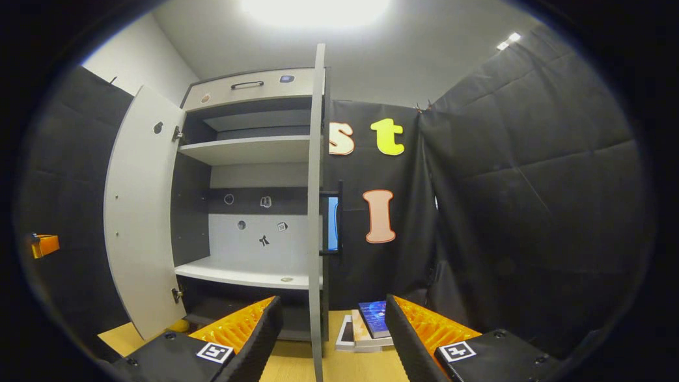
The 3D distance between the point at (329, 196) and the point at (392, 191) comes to 900 mm.
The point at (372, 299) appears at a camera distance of 1027 mm.
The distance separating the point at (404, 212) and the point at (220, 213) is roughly 948 mm.
